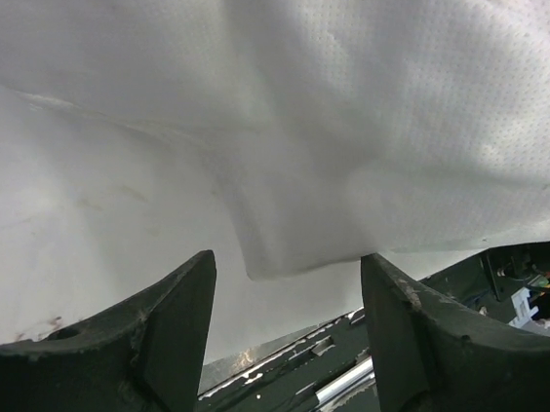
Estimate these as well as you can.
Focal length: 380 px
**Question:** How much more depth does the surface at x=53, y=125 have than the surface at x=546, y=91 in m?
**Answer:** 0.177 m

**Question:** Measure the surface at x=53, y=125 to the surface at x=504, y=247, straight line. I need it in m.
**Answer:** 0.467 m

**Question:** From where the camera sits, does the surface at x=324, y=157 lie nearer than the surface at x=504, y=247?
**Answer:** yes

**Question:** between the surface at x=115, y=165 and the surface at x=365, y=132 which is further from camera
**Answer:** the surface at x=115, y=165

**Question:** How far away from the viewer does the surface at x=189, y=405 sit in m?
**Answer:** 0.110 m

